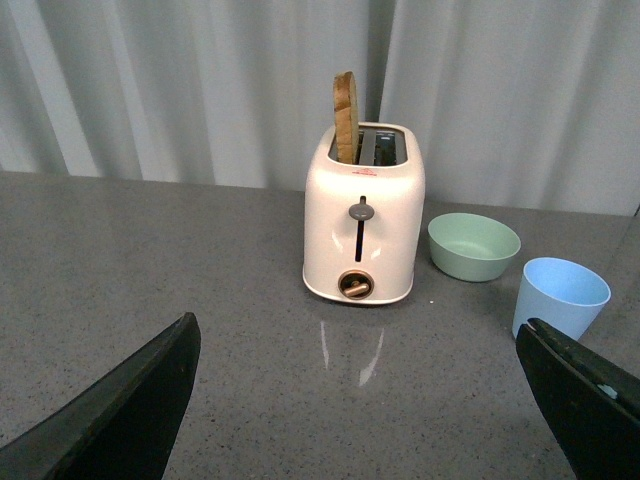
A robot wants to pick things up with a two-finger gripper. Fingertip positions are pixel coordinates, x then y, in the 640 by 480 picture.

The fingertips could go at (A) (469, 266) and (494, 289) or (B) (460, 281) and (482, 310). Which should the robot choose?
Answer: A

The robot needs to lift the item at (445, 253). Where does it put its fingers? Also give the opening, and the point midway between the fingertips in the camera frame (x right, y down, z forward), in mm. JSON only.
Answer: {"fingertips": [[487, 255], [525, 254]], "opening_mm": 56, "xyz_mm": [261, 13, 555]}

